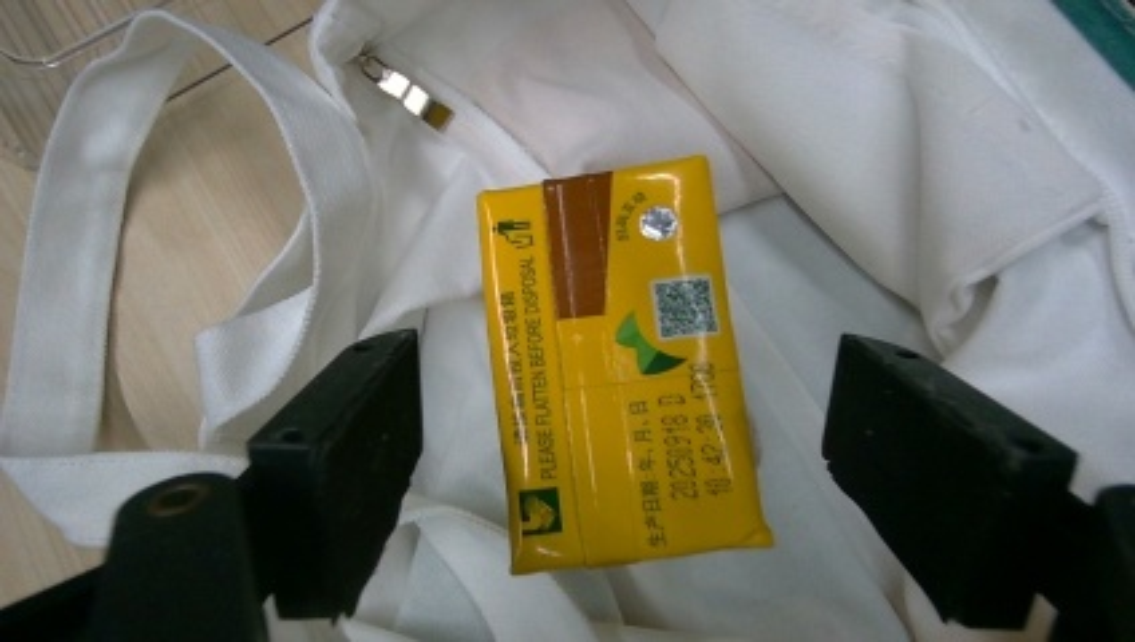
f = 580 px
the yellow drink carton near <622, 367> longest dimension	6.1cm
the crumpled white cloth bag near <871, 161> or the yellow drink carton near <622, 367> nearer camera	The yellow drink carton
spatial distance the crumpled white cloth bag near <871, 161> to the yellow drink carton near <622, 367>	13.5cm
breadth of the yellow drink carton near <622, 367>	3.8cm
